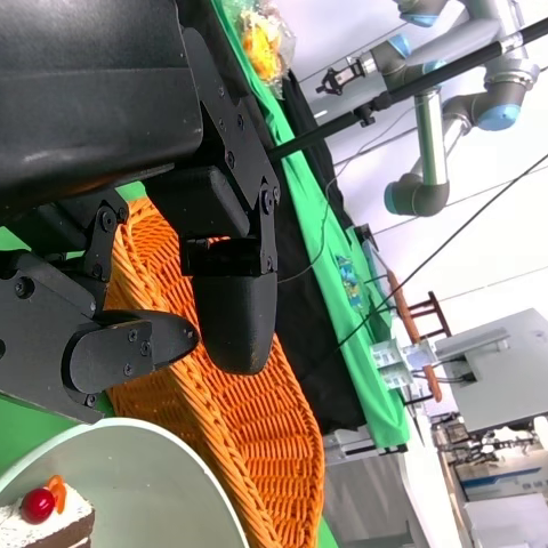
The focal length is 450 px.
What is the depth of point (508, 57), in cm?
141.9
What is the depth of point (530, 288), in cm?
187.9
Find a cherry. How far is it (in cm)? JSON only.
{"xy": [38, 505], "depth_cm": 23.4}
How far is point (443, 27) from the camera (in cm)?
156.5
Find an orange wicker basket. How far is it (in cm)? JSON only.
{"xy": [251, 425], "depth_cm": 46.1}
